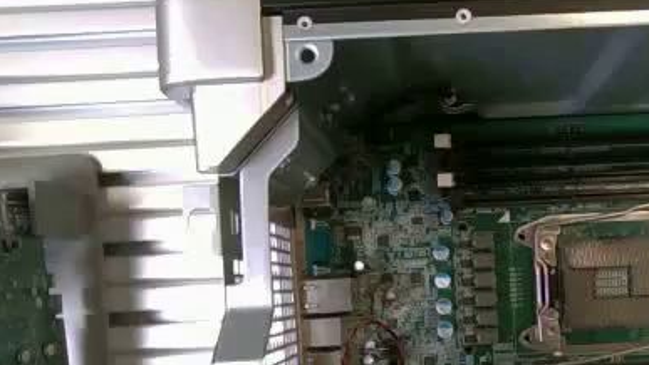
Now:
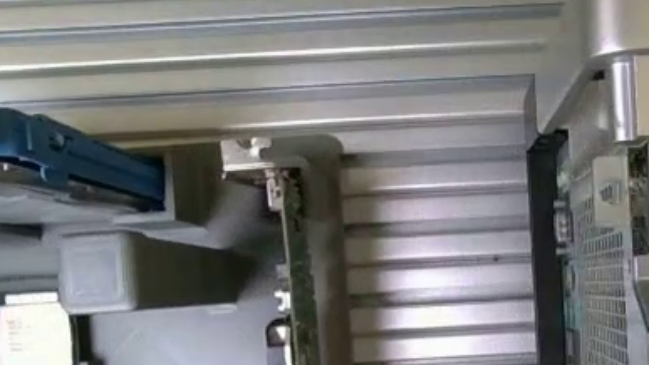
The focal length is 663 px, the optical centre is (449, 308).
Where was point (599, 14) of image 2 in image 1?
[168, 44]
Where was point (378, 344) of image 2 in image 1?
[142, 361]
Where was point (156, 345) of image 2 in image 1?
out of view
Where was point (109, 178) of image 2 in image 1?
out of view
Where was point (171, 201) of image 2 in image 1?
out of view
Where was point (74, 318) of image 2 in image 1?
out of view
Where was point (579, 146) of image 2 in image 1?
hidden
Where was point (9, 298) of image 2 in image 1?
out of view
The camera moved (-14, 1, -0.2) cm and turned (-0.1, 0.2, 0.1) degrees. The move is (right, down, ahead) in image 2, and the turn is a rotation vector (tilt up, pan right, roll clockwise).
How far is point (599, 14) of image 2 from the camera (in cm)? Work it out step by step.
Same point in image 1: (168, 44)
Lens distortion: small
With the camera's turn undone = (168, 44) rotated by (0.1, -0.2, -0.1) degrees = (165, 43)
Parallax in x = 165 − 599 = -434 px
Pixels from centre = 165 − 449 = -284 px
Depth = (focal length × move right − pixels from centre × move ahead) ÷ parallax = (663 × (-14) − (-284) × (-0.2)) ÷ (-434) = (-9282 − 56.8) ÷ (-434) = -9338.8 ÷ (-434) = 21.5 cm
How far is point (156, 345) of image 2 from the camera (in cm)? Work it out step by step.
Same point in image 1: out of view, so can't triangulate
Estimated depth ≈ 36.7 cm
